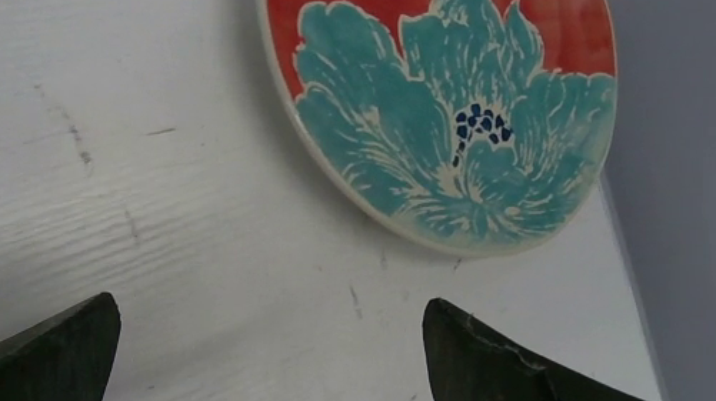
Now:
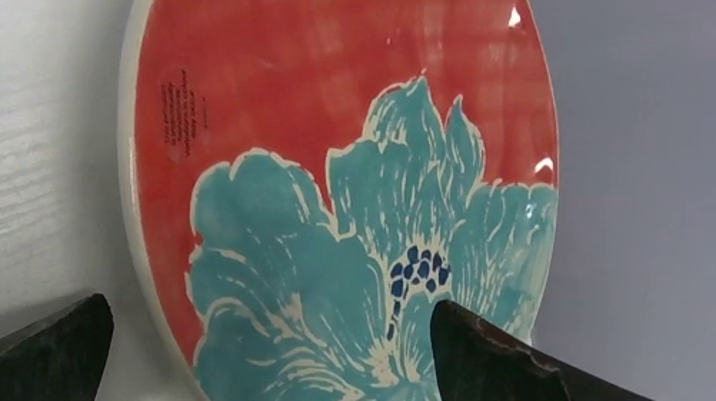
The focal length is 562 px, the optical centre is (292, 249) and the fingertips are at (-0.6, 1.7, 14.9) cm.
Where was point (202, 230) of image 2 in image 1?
[305, 36]
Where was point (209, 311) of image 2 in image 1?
[308, 84]
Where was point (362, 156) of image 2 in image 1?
[429, 26]
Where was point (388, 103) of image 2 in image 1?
out of view
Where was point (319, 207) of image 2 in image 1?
[393, 53]
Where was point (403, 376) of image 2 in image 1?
[467, 195]
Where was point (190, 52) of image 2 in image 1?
out of view
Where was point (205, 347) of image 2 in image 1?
[304, 100]
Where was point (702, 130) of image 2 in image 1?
out of view
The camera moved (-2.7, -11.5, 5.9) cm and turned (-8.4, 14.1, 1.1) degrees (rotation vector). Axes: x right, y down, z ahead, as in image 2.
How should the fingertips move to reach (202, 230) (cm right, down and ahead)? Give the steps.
Match in image 1: (305, 36)
Lens distortion: small
Without the rotation = (305, 36) rotated by (8.4, -14.1, -1.1) degrees = (155, -71)
Parallax in y = -71 - 230 = -301 px
Pixels from centre = -71 - 249 = -320 px
Depth = (focal length × move down - pixels from centre × move ahead) / parallax = (562 × (-11.5) - (-320) × 5.9) / (-301) = (-6463 - (-1888)) / (-301) = -4575 / (-301) = 15.2 cm
Right of the camera = (x - centre x) × depth / focal length = (202 - 292) × 15.2 / 562 = -2.4 cm
Down from the camera = (y - centre y) × depth / focal length = (230 - 249) × 15.2 / 562 = -0.5 cm
Offset = (right, down, depth) - fingertips = (-2.4, -0.5, 15.2) - (-0.6, 1.7, 14.9) = (-1.8, -2.2, 0.3) cm
Between the fingers? no
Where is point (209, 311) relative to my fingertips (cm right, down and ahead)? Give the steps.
Match in image 1: (308, 84)
Lens distortion: small
Without the rotation = (308, 84) rotated by (8.4, -14.1, -1.1) degrees = (160, -15)
Parallax in y = -15 - 311 = -326 px
Pixels from centre = -15 - 249 = -264 px
Depth = (focal length × move down - pixels from centre × move ahead) / parallax = (562 × (-11.5) - (-264) × 5.9) / (-326) = (-6463 - (-1557.6)) / (-326) = -4905.4 / (-326) = 15.0 cm
Right of the camera = (x - centre x) × depth / focal length = (209 - 292) × 15.0 / 562 = -2.2 cm
Down from the camera = (y - centre y) × depth / focal length = (311 - 249) × 15.0 / 562 = 1.7 cm
Offset = (right, down, depth) - fingertips = (-2.2, 1.7, 15.0) - (-0.6, 1.7, 14.9) = (-1.6, 0.0, 0.1) cm
Between the fingers? yes
